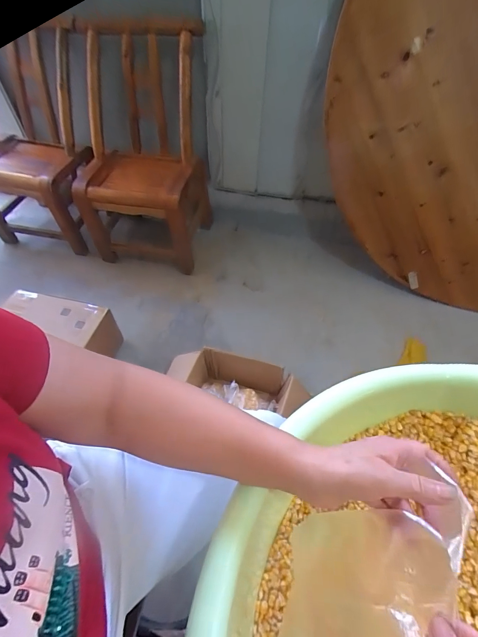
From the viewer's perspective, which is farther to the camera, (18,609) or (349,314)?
(349,314)

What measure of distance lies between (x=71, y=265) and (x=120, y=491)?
1.246m

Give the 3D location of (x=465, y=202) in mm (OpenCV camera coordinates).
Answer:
(687, -353, 983)

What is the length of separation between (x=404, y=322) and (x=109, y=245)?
119.0cm

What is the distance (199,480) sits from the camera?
0.412 metres

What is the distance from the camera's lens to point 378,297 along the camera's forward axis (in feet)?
4.125

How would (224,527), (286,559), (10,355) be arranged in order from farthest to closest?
(286,559), (224,527), (10,355)

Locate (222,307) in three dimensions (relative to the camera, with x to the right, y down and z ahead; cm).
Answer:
(-6.7, -4.5, 129.6)

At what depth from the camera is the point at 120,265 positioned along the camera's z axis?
1408 mm

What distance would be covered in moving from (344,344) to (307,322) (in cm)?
15.8

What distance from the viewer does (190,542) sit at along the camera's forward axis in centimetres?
39.2

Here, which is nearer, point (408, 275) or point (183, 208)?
point (408, 275)

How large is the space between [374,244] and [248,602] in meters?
1.137

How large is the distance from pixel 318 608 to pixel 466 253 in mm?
1145

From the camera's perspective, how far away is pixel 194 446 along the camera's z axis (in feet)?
1.020

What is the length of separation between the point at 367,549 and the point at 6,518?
27.6 cm

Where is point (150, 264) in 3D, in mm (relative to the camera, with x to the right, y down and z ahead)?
(-378, -231, 1389)

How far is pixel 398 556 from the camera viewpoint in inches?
10.44

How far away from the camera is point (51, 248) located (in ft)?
4.638

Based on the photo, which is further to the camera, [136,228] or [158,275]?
[136,228]

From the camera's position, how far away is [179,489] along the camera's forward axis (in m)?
0.400

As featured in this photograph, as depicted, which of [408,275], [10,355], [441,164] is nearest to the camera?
[10,355]

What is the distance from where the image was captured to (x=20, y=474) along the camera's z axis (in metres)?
0.209
